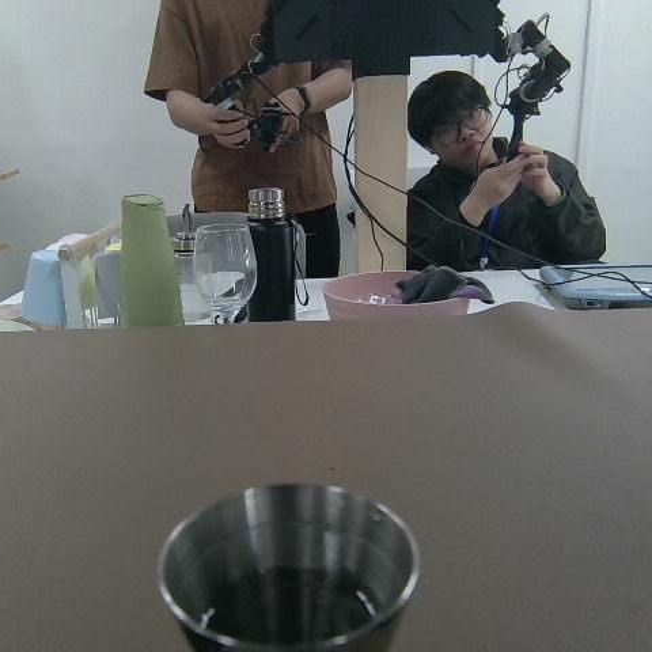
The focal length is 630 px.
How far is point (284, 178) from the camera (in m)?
1.61
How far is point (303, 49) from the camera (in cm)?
115.3
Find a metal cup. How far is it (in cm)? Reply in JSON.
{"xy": [284, 567], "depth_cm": 13.5}
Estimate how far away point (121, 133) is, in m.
2.42
